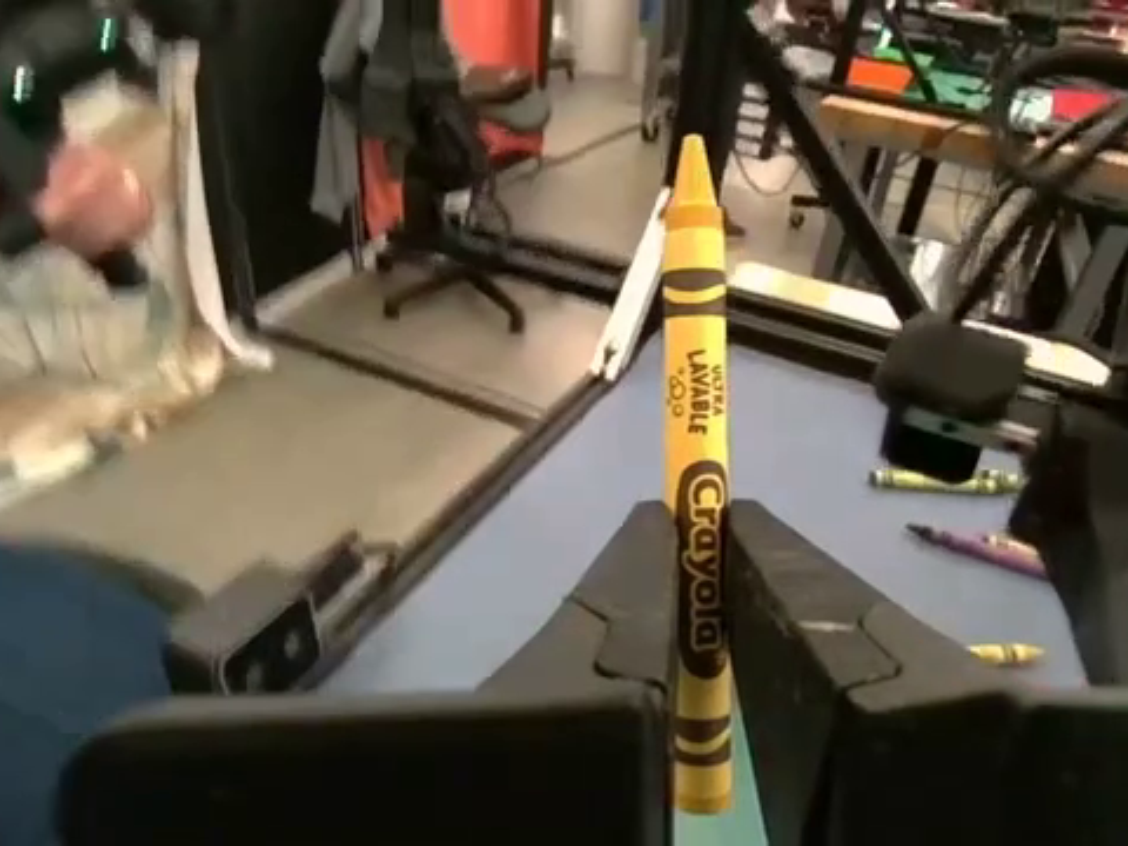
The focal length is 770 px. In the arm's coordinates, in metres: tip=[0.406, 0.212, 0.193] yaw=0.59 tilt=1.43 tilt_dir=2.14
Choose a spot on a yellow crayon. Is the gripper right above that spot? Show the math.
Yellow crayon: at (692, 353)
Going straight down, the gripper lands at: (696, 553)
Offset right in the picture ≈ -0.004 m
Offset up in the picture ≈ 0.008 m
Picture right, in the arm's axes = (cos(yaw), sin(yaw)) = (cos(0.59), sin(0.59)) = (0.831, 0.556)
Picture up, in the arm's axes = (-sin(yaw), cos(yaw)) = (-0.556, 0.831)
Move = offset right * picture right + offset up * picture up = -0.004 * (0.831, 0.556) + 0.008 * (-0.556, 0.831) = (-0.008, 0.004) m
New position = tip + move = (0.406, 0.212) + (-0.008, 0.004) = (0.398, 0.216) m
Distance to move = sqrt((-0.008)^2 + 0.004^2) = 0.009 m
Lined up (within 0.02 m)? 0.009 < 0.02, so yes
